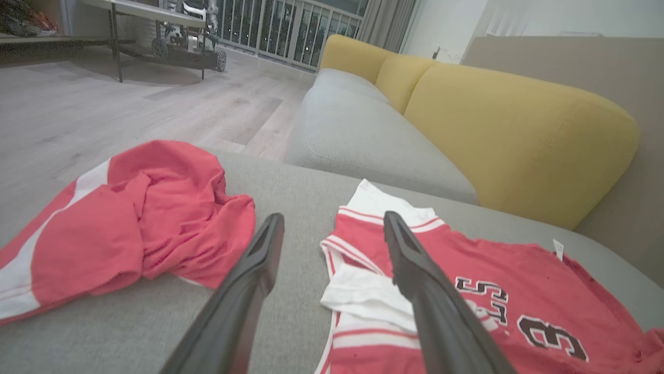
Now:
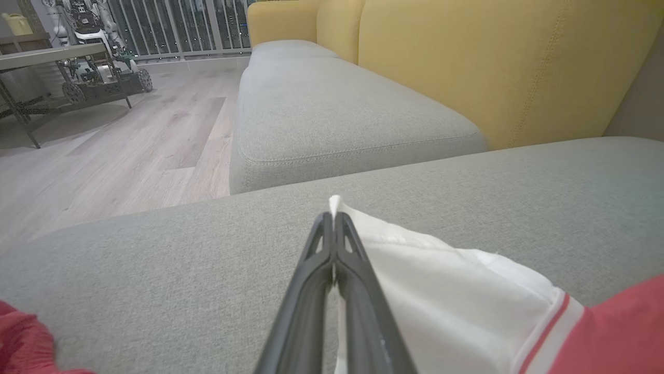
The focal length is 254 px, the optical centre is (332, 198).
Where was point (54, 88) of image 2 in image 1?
[144, 38]
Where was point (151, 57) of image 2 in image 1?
[230, 44]
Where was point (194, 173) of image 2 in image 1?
[243, 150]
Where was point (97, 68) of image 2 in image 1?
[187, 37]
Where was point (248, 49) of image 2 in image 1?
[314, 67]
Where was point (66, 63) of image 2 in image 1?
[165, 24]
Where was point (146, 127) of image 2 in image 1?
[212, 99]
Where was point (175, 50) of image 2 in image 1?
[253, 45]
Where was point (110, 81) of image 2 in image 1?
[193, 51]
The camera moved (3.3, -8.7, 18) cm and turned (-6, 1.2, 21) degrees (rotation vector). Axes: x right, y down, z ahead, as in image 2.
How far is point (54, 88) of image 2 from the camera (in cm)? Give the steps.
Match in image 1: (144, 38)
Lens distortion: too large to triangulate
Depth ≈ 211.0 cm
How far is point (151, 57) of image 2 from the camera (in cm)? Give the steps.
Match in image 1: (230, 44)
Lens distortion: too large to triangulate
Depth ≈ 315.0 cm
